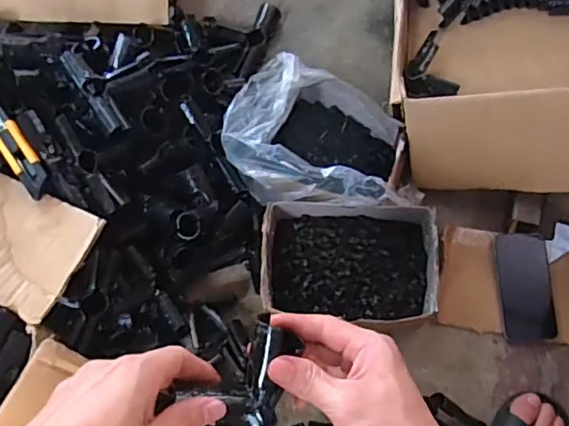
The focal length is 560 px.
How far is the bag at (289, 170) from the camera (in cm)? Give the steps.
Endpoints: (222, 127), (400, 127)
Physical size ≈ 23.5 cm
Size in the image = 400 - 222 = 178 px
Depth = focal length × physical size / size in the image = 560 × 23.5 / 178 = 73.9 cm
